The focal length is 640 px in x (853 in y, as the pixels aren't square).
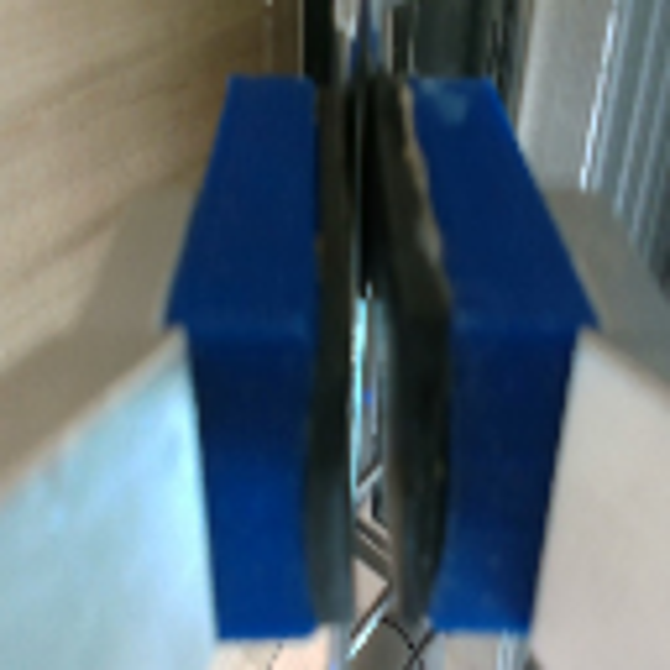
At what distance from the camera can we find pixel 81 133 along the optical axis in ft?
0.51

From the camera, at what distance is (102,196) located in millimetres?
164

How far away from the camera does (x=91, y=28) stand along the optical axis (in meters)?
0.15

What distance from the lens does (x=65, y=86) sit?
14.8 cm

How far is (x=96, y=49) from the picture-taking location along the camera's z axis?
0.499 feet

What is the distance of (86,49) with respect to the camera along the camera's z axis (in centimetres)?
15.0
